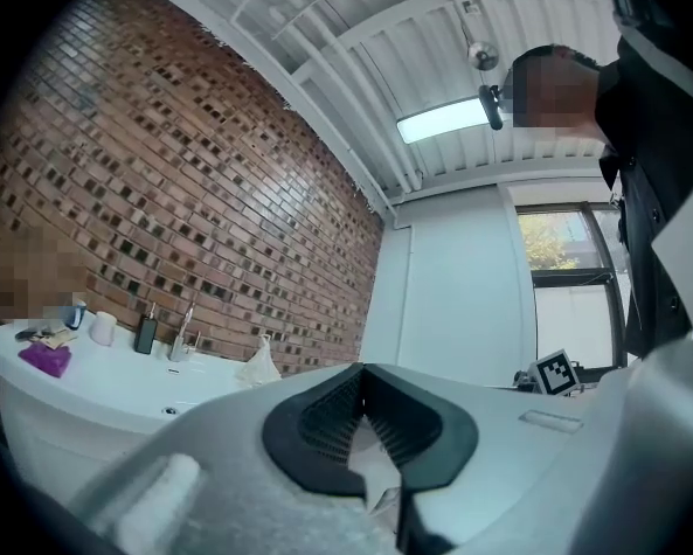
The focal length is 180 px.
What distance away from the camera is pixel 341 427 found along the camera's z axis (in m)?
0.074

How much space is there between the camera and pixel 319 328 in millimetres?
1225

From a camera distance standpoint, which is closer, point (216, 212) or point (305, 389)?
point (305, 389)

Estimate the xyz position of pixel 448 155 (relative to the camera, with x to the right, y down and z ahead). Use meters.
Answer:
(1.047, -1.291, 1.463)

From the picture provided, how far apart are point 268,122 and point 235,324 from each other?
1237mm

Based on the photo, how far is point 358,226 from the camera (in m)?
1.626

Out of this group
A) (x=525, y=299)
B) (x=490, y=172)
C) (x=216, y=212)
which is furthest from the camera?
(x=490, y=172)

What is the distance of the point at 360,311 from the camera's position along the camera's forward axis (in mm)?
1610

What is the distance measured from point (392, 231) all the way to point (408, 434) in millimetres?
2045

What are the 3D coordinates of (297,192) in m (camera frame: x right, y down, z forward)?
(-0.332, -0.565, 1.097)

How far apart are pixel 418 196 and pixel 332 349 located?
184.7 centimetres

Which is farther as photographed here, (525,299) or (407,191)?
(407,191)

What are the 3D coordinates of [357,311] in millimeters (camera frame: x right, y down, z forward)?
(93, 305, 1565)

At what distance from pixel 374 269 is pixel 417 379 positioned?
1776 mm

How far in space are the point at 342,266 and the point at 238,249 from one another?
808 millimetres

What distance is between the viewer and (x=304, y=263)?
114.3 cm

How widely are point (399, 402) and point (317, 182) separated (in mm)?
1414

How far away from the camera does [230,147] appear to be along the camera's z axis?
73.9 centimetres

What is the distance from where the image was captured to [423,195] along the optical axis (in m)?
1.805

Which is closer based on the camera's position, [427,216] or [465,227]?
[465,227]

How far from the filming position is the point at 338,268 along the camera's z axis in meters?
1.394

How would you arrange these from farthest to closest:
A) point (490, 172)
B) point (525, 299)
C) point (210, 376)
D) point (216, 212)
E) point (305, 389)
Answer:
point (490, 172), point (525, 299), point (216, 212), point (210, 376), point (305, 389)

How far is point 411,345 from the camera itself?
1312 mm
